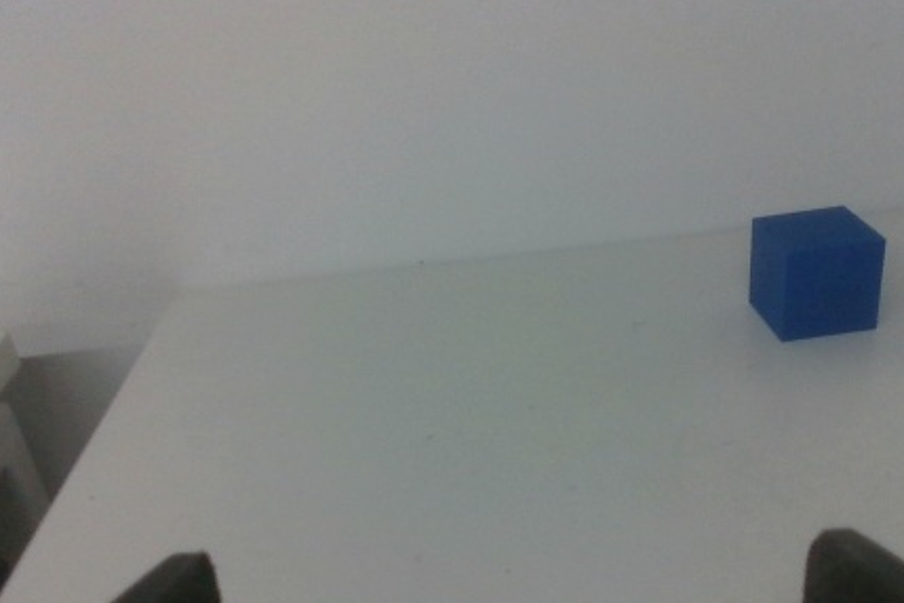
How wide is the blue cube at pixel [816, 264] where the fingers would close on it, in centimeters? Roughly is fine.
about 7 cm
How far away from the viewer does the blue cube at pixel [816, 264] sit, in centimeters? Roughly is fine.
about 49 cm
